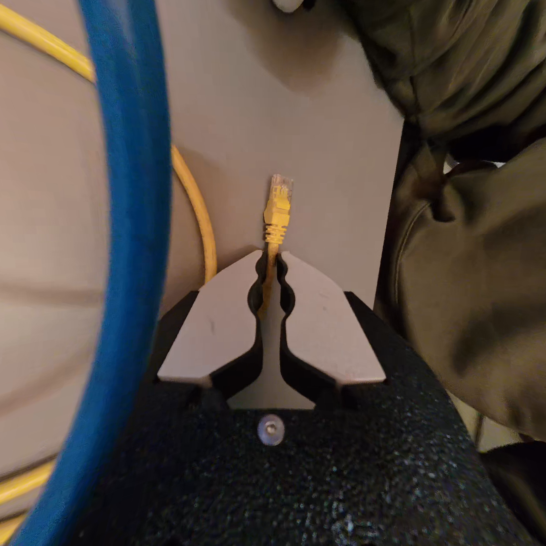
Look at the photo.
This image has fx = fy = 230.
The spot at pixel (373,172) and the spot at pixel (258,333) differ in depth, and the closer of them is the spot at pixel (258,333).
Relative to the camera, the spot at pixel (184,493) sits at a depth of 4.1 centimeters.
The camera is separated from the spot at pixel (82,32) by 8.6 centimeters.
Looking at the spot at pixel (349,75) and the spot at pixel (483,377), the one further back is the spot at pixel (483,377).
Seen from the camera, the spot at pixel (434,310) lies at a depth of 25.1 centimeters.
